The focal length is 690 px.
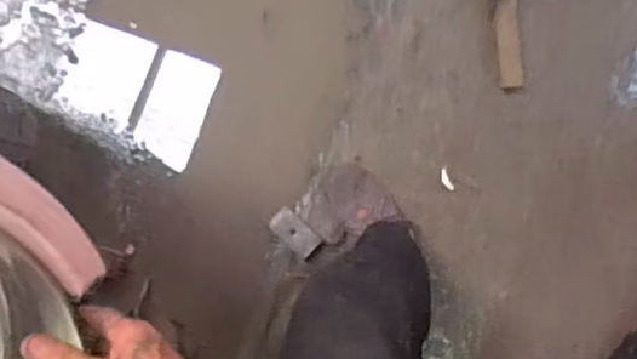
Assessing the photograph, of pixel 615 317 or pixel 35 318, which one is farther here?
pixel 615 317

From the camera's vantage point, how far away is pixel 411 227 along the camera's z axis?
1.243 meters

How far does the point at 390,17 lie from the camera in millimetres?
1281

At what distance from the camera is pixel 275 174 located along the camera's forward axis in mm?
1250

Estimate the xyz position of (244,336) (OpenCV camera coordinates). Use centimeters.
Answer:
(-13.1, 28.2, 122.6)

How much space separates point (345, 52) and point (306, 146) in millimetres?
188

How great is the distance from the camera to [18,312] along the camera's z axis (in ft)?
1.669

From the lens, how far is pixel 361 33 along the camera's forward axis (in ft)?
4.197

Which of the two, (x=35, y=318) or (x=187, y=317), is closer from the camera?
(x=35, y=318)

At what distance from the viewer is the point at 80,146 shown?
1250 mm

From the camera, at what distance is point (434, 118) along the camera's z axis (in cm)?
127.9

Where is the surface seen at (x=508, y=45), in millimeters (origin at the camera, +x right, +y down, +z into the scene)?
(352, -245, 1264)

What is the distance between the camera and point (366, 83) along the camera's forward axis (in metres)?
1.277

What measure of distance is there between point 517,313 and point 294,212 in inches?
17.65

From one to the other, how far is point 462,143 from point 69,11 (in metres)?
0.740

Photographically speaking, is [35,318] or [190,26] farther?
[190,26]

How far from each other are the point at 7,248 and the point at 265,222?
0.740 metres

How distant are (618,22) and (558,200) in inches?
14.12

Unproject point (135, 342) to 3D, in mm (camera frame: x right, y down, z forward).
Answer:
(-128, 115, 486)

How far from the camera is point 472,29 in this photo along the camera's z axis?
4.209 feet

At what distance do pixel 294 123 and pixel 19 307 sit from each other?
790mm
